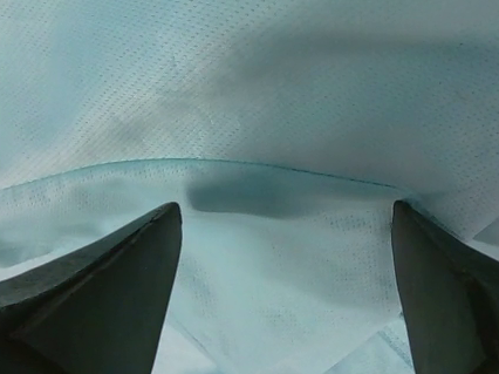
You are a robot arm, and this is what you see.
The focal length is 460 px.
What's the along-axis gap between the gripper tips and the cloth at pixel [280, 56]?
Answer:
2.0 centimeters
